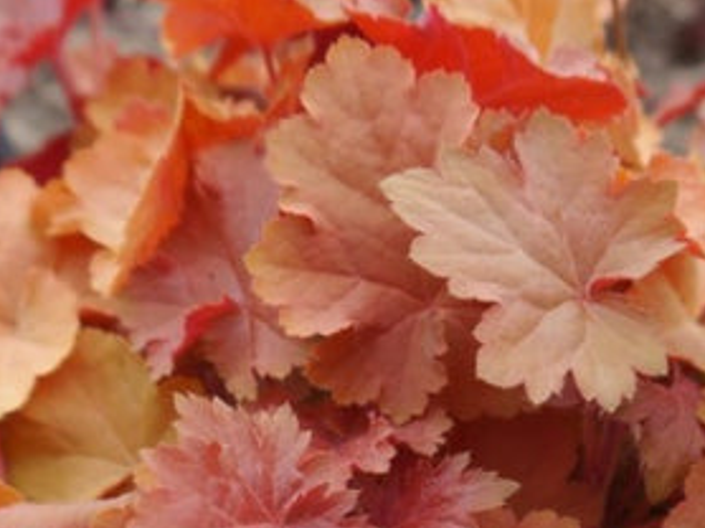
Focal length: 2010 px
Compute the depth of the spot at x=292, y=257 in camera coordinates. 46.7 cm
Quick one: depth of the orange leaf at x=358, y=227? 46.7 cm
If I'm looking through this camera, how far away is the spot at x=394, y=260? 46.8 cm
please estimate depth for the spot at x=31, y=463 52.2 cm
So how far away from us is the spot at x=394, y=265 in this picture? 46.8 cm
